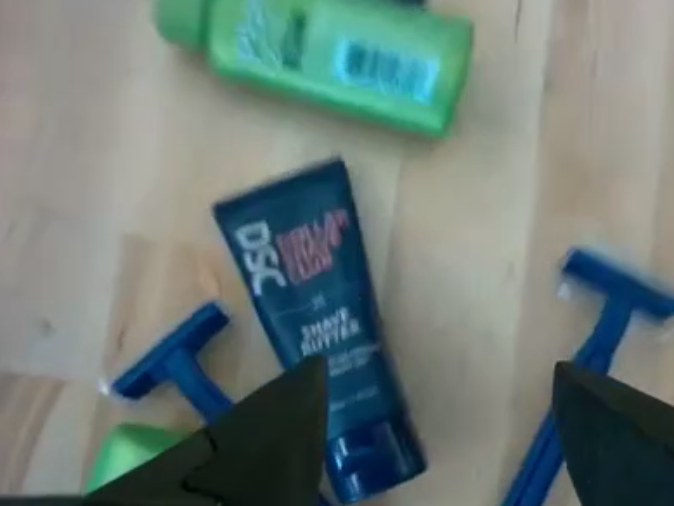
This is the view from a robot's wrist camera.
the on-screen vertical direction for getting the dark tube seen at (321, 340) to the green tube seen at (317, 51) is up
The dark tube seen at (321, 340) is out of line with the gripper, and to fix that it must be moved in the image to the right.
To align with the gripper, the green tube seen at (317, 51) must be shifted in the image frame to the right.
